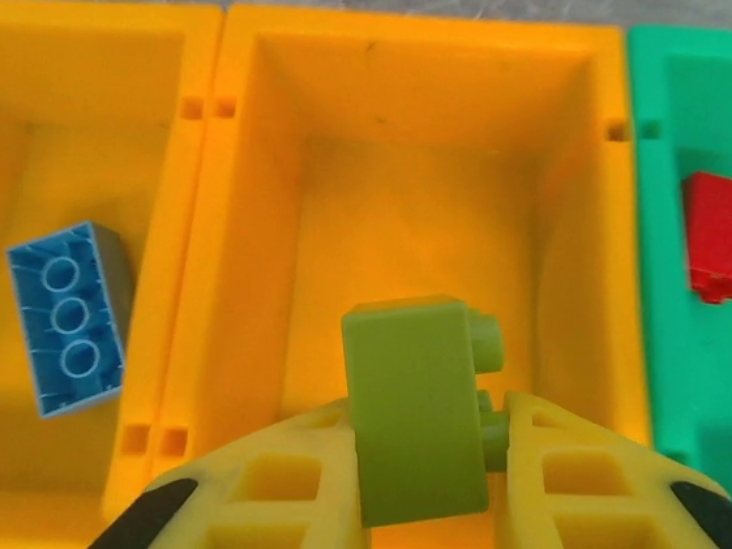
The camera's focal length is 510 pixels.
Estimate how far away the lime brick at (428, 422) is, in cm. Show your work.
Actual size ~ 3.1 cm
Opposite edges: (419, 298), (436, 518)
Size in the image = sqrt((436 - 419)**2 + (518 - 298)**2) = 221 px
Depth = focal length * actual size / size in the image = 510 * 3.1 / 221 = 7.2 cm
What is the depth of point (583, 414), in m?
0.142
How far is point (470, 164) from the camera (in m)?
0.219
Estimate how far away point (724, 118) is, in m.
0.179
